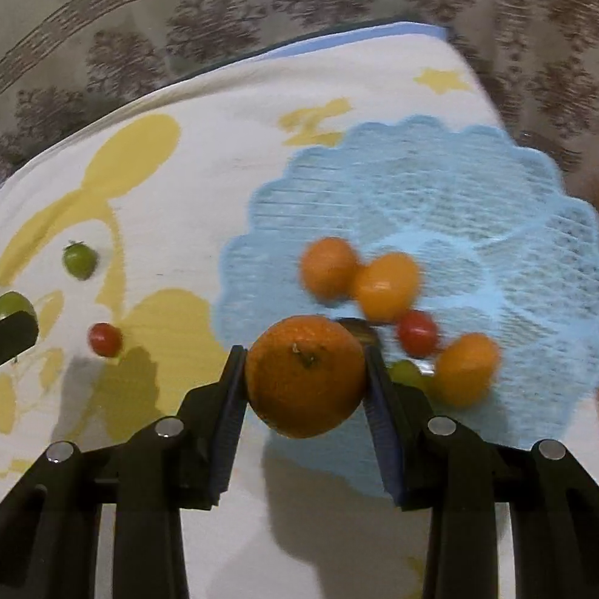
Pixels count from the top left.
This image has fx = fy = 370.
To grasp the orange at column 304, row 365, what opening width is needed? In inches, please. Roughly 1.4 inches.
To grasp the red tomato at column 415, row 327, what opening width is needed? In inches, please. Roughly 0.9 inches.
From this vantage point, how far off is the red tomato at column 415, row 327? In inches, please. Roughly 7.6 inches.
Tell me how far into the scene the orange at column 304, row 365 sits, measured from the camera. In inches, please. It's 4.0 inches away.
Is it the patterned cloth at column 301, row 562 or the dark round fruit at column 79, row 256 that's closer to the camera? The patterned cloth is nearer the lens.
